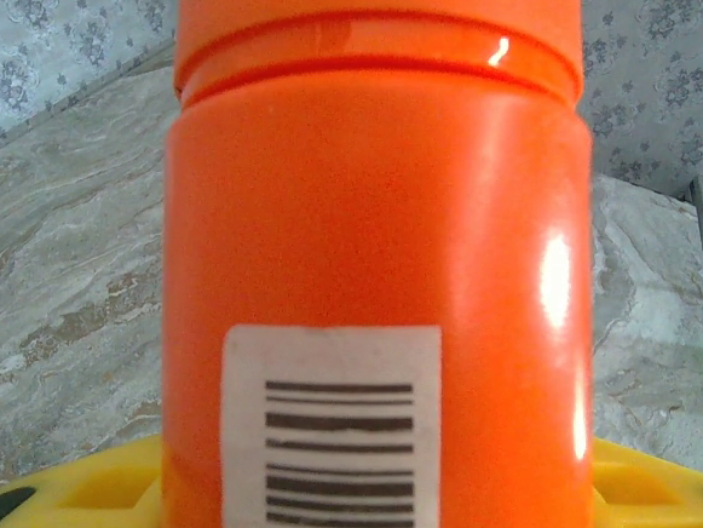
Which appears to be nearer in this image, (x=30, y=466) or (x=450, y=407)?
(x=450, y=407)

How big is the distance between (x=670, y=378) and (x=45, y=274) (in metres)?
0.525

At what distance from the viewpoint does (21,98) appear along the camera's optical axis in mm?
503

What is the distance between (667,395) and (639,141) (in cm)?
37.4

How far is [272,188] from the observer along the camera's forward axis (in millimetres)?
46

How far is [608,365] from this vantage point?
0.393 m

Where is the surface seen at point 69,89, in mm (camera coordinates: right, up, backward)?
(-327, 203, -553)

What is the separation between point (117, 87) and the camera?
0.570 metres

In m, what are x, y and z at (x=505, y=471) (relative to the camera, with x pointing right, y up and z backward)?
(0.015, -0.021, -0.047)

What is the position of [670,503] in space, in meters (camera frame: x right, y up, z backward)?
(0.042, -0.031, -0.061)

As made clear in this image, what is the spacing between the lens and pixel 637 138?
61.0cm

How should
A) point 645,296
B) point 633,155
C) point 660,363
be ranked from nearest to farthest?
point 660,363 → point 645,296 → point 633,155

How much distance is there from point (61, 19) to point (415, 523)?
63.6 centimetres

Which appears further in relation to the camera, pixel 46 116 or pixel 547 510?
pixel 46 116

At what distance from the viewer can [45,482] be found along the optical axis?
0.065m

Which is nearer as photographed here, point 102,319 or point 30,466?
point 30,466

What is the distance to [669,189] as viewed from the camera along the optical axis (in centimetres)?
63.8

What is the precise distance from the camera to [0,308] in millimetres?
359

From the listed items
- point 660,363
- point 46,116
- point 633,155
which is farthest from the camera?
point 633,155

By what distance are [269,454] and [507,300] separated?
28 mm

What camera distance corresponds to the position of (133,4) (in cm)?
59.9

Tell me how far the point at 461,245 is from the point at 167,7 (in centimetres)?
75.3

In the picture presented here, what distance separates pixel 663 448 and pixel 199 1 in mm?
424
